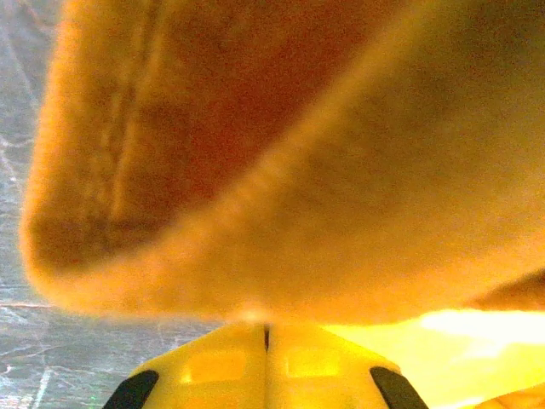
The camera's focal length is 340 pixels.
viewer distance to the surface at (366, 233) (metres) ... 0.073
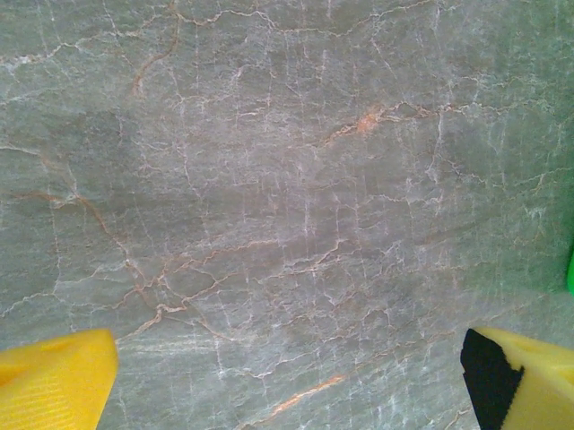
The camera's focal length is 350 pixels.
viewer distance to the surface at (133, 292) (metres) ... 0.164
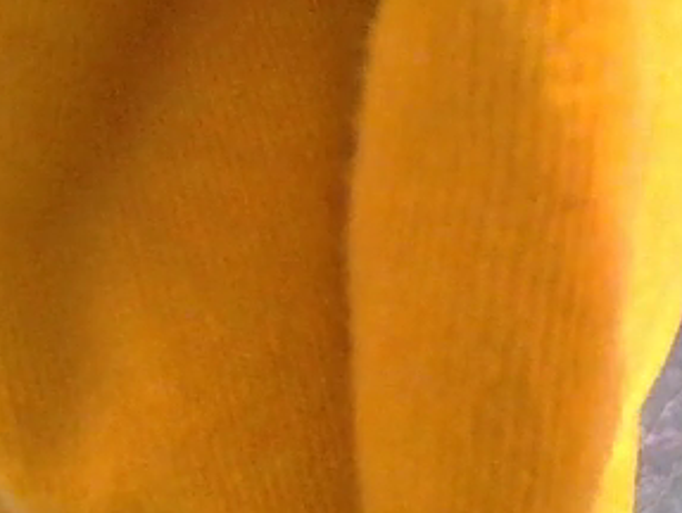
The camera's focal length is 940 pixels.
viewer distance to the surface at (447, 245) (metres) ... 0.055
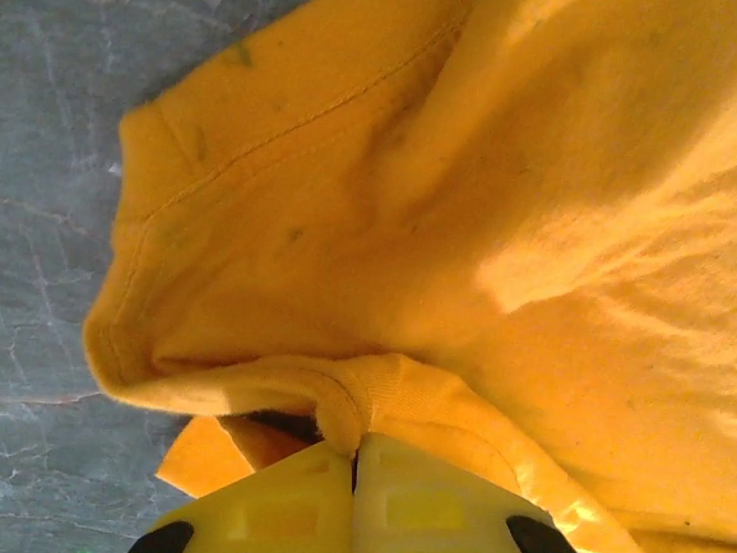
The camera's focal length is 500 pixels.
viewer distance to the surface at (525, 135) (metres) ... 0.112
